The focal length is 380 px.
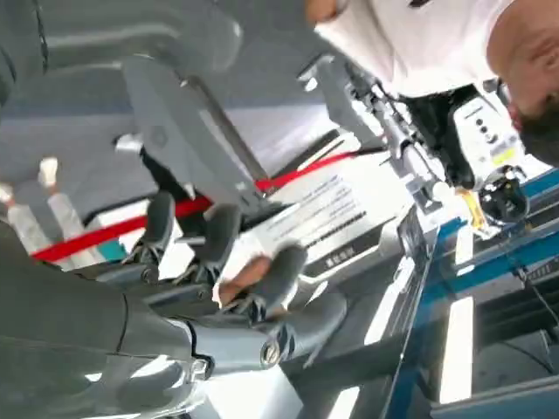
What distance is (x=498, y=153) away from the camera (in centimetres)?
183.5

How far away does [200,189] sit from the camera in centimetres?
145.4

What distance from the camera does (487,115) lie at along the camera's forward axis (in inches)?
72.07

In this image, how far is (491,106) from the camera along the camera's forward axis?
183.3cm

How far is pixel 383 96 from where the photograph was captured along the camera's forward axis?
75.65 inches
